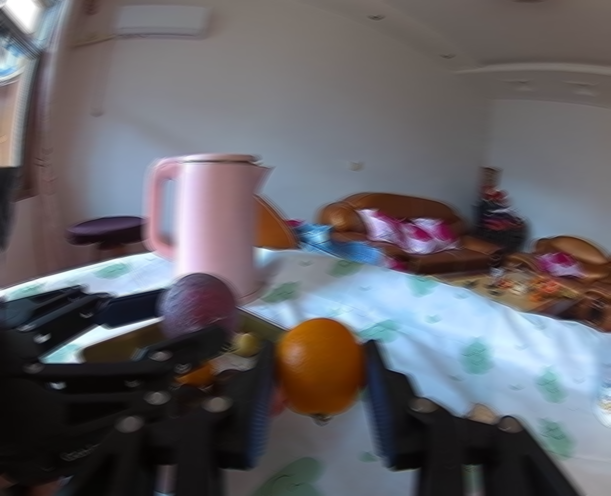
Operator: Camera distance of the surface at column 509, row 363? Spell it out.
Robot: Thirty-one centimetres
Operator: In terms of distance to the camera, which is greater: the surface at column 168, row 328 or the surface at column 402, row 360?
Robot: The surface at column 402, row 360
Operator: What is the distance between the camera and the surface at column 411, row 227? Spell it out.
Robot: Two hundred seventy-two centimetres
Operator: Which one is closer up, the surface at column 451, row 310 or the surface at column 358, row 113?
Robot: The surface at column 451, row 310
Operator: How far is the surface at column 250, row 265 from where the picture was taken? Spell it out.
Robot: Forty-six centimetres
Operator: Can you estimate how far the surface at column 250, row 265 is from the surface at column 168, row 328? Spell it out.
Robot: Thirty-one centimetres
